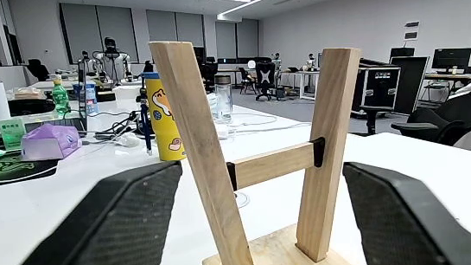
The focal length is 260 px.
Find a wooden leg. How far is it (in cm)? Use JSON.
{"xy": [338, 74], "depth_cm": 25.7}
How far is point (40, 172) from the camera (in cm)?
57.8
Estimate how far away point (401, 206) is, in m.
0.064
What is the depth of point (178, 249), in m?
0.325
